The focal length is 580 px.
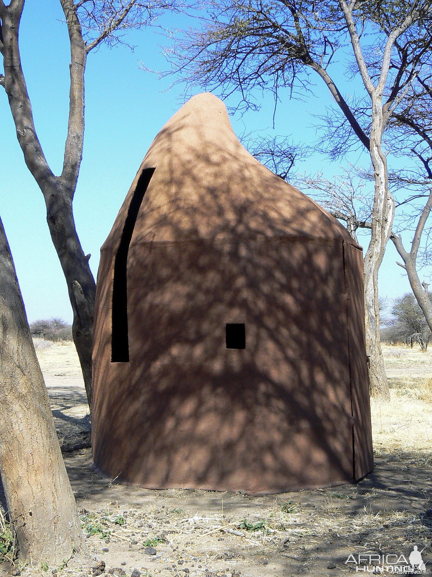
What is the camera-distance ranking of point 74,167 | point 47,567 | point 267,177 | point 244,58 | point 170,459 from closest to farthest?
point 47,567 → point 170,459 → point 267,177 → point 74,167 → point 244,58

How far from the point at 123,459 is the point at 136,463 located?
0.17 meters

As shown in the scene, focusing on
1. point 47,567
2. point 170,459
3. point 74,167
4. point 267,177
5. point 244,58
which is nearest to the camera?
point 47,567

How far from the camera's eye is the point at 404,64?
466 inches

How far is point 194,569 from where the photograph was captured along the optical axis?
337 centimetres

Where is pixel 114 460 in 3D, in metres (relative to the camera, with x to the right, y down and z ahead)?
(-0.93, 1.57, 5.25)

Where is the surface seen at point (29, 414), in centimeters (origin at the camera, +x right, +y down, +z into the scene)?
(-112, 75, 345)

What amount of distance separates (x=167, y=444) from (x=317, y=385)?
1378mm

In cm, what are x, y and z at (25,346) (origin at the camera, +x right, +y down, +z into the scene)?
(-116, 35, 352)

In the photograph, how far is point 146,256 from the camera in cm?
530

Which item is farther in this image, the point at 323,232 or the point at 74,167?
the point at 74,167

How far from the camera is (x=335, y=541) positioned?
3768 mm

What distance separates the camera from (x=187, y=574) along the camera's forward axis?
10.8 feet

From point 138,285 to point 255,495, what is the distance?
6.87 feet

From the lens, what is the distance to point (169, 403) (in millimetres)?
4957

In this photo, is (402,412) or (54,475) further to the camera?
(402,412)

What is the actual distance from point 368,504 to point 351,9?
9.45 metres

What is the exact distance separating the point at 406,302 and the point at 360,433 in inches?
1199

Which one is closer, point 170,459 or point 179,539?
point 179,539

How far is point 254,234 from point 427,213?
30.1ft

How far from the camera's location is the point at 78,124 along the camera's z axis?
26.2 ft

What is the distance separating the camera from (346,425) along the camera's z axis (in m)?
5.13

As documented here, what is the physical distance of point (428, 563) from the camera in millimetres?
3371
